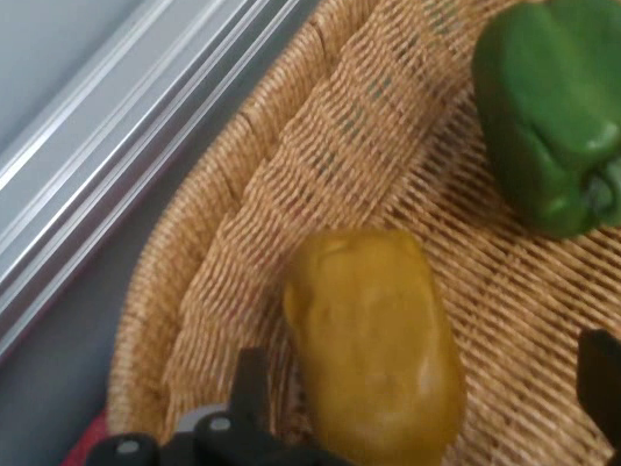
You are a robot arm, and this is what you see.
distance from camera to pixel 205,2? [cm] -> 34.9 centimeters
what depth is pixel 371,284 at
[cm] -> 24.8 centimeters
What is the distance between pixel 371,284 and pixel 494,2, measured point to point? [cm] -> 16.1 centimeters
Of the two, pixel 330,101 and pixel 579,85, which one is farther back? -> pixel 330,101
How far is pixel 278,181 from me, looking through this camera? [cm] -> 28.3 centimeters
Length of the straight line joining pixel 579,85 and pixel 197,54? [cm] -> 17.4 centimeters
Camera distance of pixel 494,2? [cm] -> 33.0 centimeters
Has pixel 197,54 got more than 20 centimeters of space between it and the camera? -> yes
